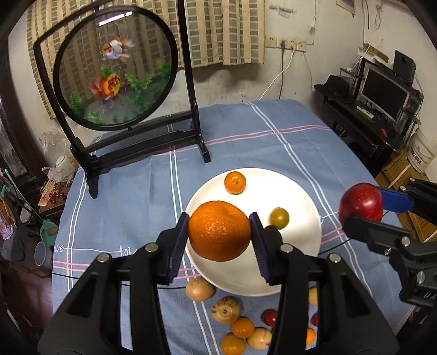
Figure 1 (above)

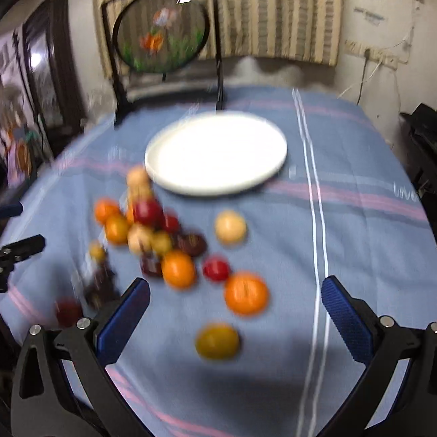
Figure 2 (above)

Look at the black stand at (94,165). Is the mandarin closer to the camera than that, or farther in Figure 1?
closer
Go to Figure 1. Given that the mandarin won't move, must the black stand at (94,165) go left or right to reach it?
right
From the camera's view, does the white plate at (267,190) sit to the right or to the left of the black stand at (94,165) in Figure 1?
right
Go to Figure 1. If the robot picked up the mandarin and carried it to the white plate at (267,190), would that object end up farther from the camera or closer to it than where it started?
farther
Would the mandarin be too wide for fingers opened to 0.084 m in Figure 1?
no
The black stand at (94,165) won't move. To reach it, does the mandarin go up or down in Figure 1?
up
